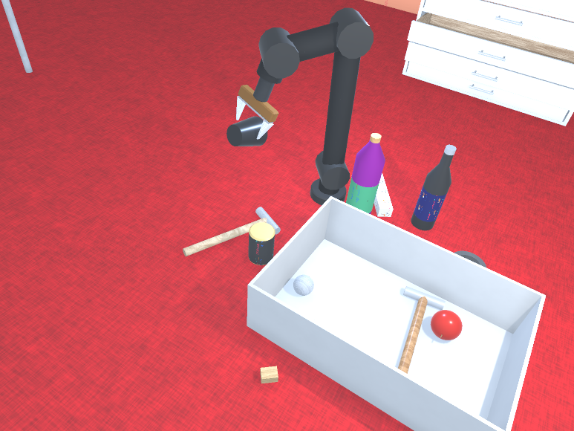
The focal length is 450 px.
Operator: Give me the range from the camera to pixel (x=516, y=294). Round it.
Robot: About 1.1m.
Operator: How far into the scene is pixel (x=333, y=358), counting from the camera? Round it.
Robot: About 1.0m.
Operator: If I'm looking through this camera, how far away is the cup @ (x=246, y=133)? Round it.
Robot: About 1.3m.
